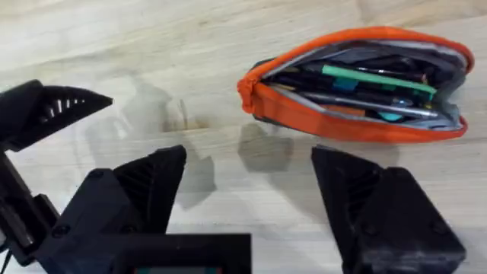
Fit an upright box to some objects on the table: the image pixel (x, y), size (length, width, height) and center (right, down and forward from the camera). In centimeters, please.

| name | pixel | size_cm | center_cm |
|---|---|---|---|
| orange pencil case | [389, 84] | [20.7, 9.9, 9.8] | [10.9, -4.7, 29.1] |

